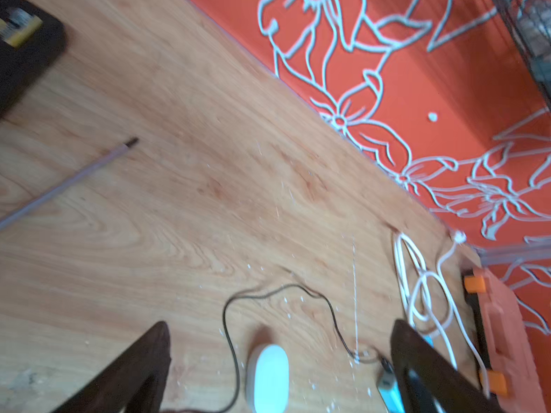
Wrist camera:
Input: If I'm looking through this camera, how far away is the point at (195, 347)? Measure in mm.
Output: Around 231 millimetres.
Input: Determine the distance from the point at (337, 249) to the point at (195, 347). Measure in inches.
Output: Roughly 9.6 inches.
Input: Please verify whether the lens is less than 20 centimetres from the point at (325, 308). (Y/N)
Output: N
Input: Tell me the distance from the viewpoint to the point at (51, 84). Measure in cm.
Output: The depth is 22.5 centimetres.
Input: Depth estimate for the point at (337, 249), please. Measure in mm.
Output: Somewhere near 383 millimetres.
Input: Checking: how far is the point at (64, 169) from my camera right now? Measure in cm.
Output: Looks like 21.2 centimetres.
